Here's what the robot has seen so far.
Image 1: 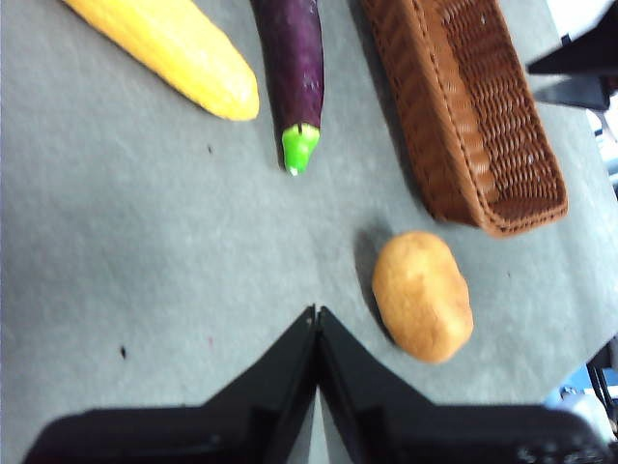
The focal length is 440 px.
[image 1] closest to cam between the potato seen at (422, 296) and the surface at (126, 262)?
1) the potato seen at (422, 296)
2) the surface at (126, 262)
2
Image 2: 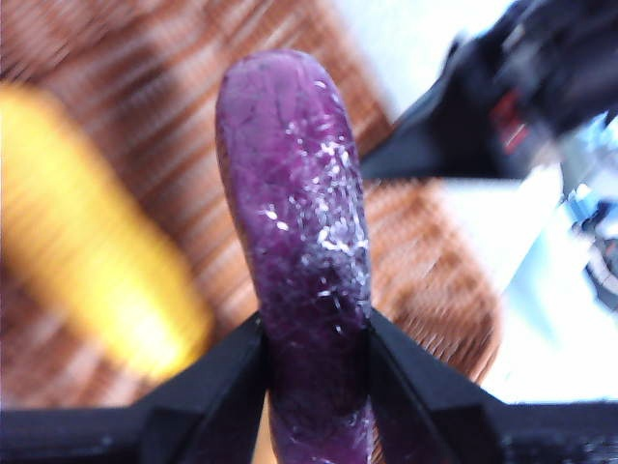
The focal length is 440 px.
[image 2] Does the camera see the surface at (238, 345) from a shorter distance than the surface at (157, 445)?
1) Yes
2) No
2
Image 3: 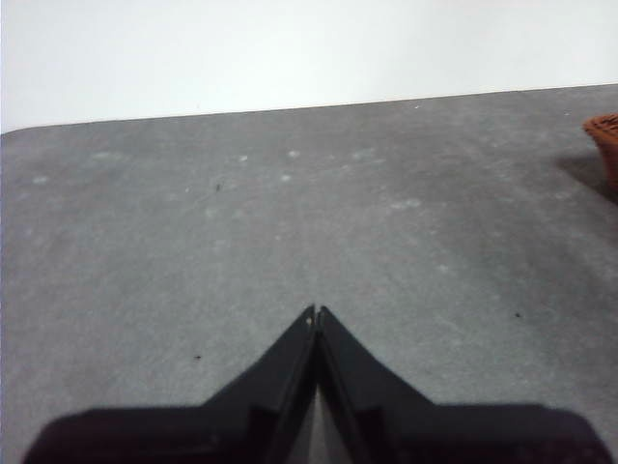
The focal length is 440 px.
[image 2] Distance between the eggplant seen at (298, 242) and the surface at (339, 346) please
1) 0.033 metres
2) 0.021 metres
1
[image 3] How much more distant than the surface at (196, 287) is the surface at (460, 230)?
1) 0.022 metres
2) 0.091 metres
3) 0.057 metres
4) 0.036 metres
3
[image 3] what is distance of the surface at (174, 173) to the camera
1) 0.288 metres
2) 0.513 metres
2
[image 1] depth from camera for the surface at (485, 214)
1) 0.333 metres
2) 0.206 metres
1
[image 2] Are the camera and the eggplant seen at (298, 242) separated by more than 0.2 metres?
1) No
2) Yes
1
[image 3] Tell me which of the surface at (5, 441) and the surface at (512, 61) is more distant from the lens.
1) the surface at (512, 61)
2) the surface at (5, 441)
1
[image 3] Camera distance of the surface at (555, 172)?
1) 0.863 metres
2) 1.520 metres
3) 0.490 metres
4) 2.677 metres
3
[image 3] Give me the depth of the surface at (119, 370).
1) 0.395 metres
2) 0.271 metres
2
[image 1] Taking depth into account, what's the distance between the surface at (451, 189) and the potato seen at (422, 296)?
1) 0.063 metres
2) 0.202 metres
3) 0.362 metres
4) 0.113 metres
4
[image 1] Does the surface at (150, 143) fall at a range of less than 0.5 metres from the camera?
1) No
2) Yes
2
